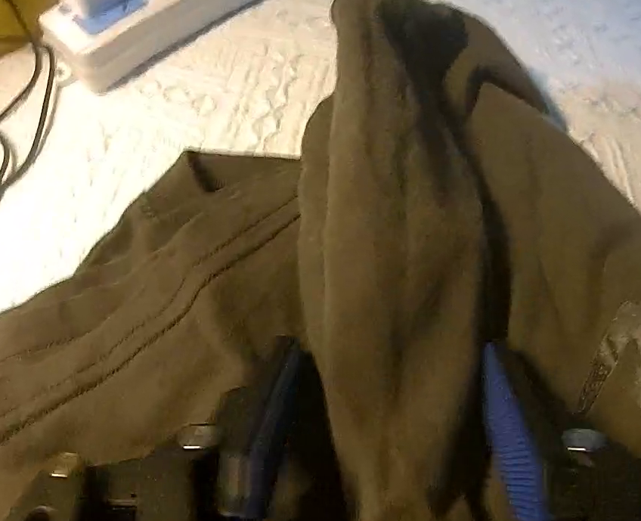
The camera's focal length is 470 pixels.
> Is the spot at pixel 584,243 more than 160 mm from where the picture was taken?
no
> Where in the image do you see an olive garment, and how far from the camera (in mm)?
397,201, 114 mm
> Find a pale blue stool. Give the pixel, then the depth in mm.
no pale blue stool visible
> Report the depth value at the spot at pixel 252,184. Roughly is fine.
150 mm
